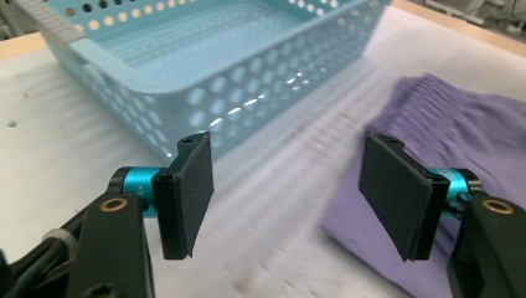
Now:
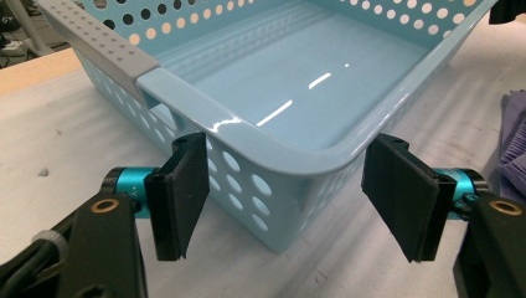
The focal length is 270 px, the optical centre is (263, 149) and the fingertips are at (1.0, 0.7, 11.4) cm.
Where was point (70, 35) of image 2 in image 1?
[30, 17]
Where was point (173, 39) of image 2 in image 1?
[114, 30]
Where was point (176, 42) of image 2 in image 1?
[119, 34]
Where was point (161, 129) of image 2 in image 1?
[103, 91]
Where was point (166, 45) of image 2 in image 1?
[108, 36]
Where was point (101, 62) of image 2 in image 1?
[51, 36]
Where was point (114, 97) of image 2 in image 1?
[72, 69]
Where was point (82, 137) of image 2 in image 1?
[45, 100]
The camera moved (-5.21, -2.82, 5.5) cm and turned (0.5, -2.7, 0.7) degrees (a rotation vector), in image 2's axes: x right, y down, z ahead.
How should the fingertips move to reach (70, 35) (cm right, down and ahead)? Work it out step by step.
In image 1: (30, 17)
Lens distortion: small
With the camera's turn undone = (30, 17) rotated by (-0.5, 2.7, -0.7) degrees = (51, 28)
Shift in x = 51 - 70 = -19 px
Pixels from centre = 51 - 263 = -212 px
Depth = (focal length * move right - pixels from centre * move ahead) / shift = (270 * (-5.21) - (-212) * 5.5) / (-19) = (-1406.7 - (-1166)) / (-19) = -240.7 / (-19) = 12.7 cm
Right of the camera = (x - centre x) * depth / focal length = (70 - 263) * 12.7 / 270 = -9.1 cm
Down from the camera = (y - centre y) * depth / focal length = (35 - 149) * 12.7 / 270 = -5.4 cm
Offset = (right, down, depth) - fingertips = (-9.1, -5.4, 12.7) - (1.0, 0.7, 11.4) = (-10.1, -6.1, 1.3) cm
Would the fingertips close on that exact spot? no
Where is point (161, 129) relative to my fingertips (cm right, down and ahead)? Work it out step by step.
In image 1: (103, 91)
Lens distortion: small
With the camera's turn undone = (103, 91) rotated by (-0.5, 2.7, -0.7) degrees = (119, 97)
Shift in x = 119 - 161 = -42 px
Pixels from centre = 119 - 263 = -144 px
Depth = (focal length * move right - pixels from centre * move ahead) / shift = (270 * (-5.21) - (-144) * 5.5) / (-42) = (-1406.7 - (-792)) / (-42) = -614.7 / (-42) = 14.6 cm
Right of the camera = (x - centre x) * depth / focal length = (161 - 263) * 14.6 / 270 = -5.5 cm
Down from the camera = (y - centre y) * depth / focal length = (129 - 149) * 14.6 / 270 = -1.1 cm
Offset = (right, down, depth) - fingertips = (-5.5, -1.1, 14.6) - (1.0, 0.7, 11.4) = (-6.5, -1.8, 3.2) cm
Would the fingertips close on that exact spot? no
